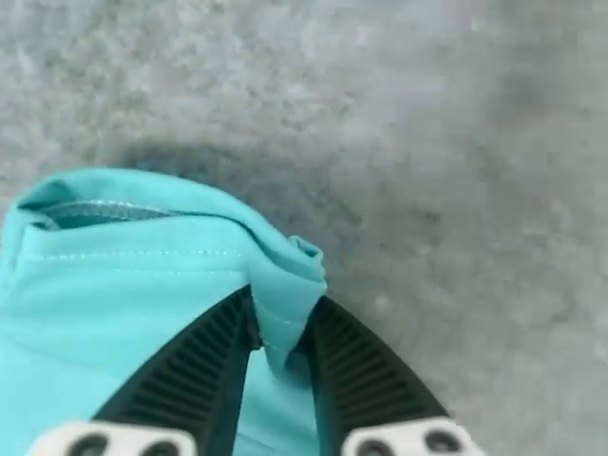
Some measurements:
[request] How far apart, point to point, are the spot at pixel (45,32) and the spot at pixel (19,208)?
A. 51mm B. 25mm C. 106mm D. 12mm
[reply] A
[request] depth from camera for the spot at pixel (190,77)
A. 130mm B. 246mm
[reply] A
[request] How distant is the spot at pixel (401,185) from the spot at pixel (558,118)?
A. 196mm B. 59mm C. 108mm D. 358mm
[reply] B
[request] Which object, the spot at pixel (558,118) or the spot at pixel (19,208), has more distance to the camera?
A. the spot at pixel (19,208) B. the spot at pixel (558,118)
[reply] B
[request] What's the distance from my viewpoint to the spot at pixel (258,48)?
A. 63mm B. 131mm C. 31mm
[reply] B
[request] Distance of the spot at pixel (244,113) from the lens?
A. 89mm B. 135mm C. 205mm D. 312mm
[reply] B
[request] Estimate depth: the spot at pixel (401,185).
A. 148mm B. 273mm C. 80mm
[reply] A
